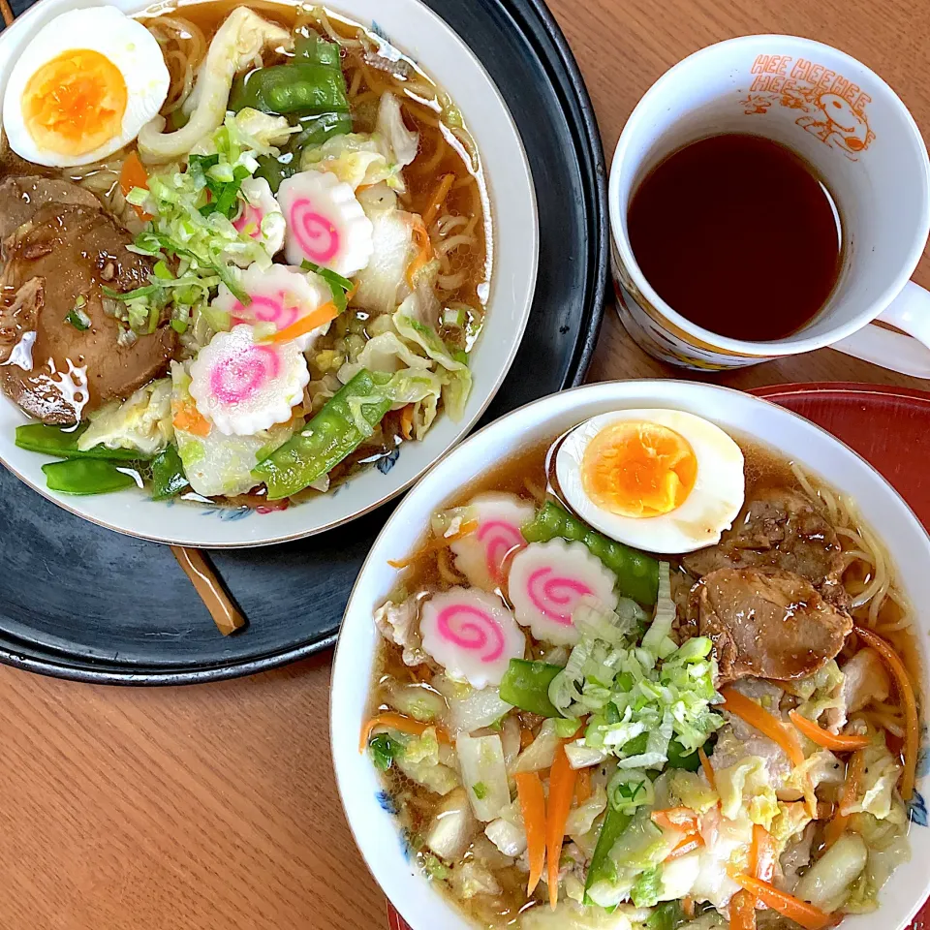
**Camera-to-narutomaki slice at (277, 299) range? Report lengths in inches. Just the number.**
15.8

**Guess how far the green vegetable piece at (603, 547) is from the lens. Report lengths in inches. Just the number.**
15.3

**Looking at this photo, what's the depth of the braised pork slice at (777, 542)? Report lengths in inches. Just the number.**
15.4

**So how far away from us is the boiled egg half at (652, 478) in this picture? Report lengths in inches. Just the number.**
14.8

**Report the depth value at the snow pea pod at (325, 438). Report lengths in inches. Just the number.**
16.0

**The shredded carrot at (905, 701) nearer to the lens than pixel (74, 759)? Answer yes or no.**
Yes

**Let me know the depth of pixel (684, 206). Report lengths in inches. Just the number.**
16.3

**distance the boiled egg half at (652, 478) and the shredded carrot at (905, 701)
Report lengths in inches. Just the number.**
3.8

